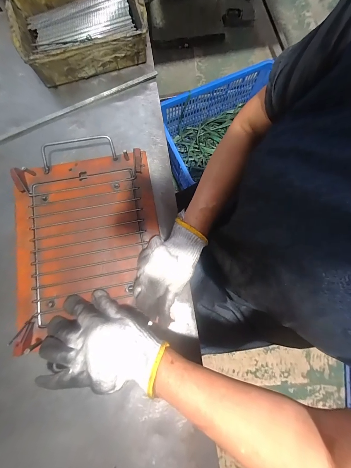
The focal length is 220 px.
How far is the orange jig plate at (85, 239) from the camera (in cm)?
38.0
